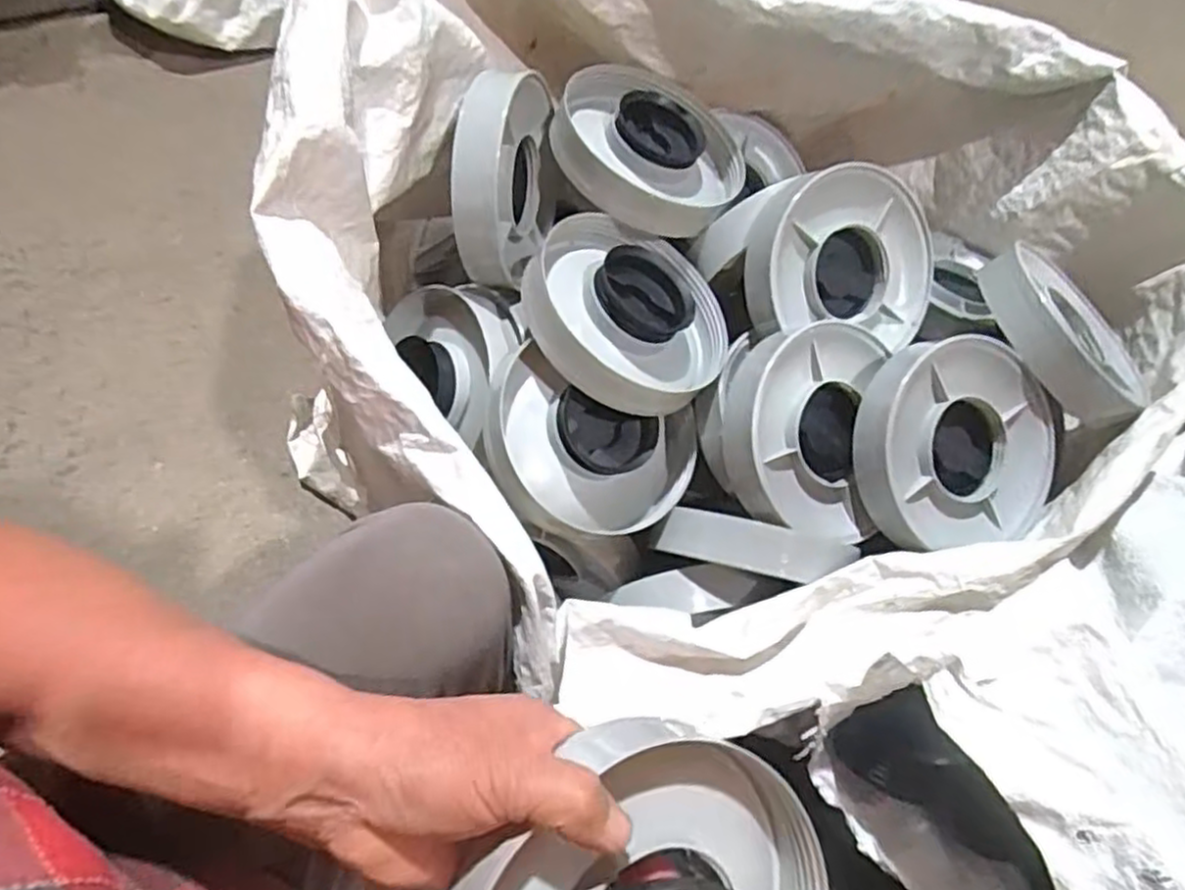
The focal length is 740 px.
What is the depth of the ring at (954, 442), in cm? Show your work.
Edge pixels: (955, 336), (954, 547)
True size ~ 14.9 cm
Size in pixels = sqrt((955 - 954)**2 + (547 - 336)**2) = 211 px
Distance = focal length * true size / size in pixels = 740 * 14.9 / 211 = 52.3 cm
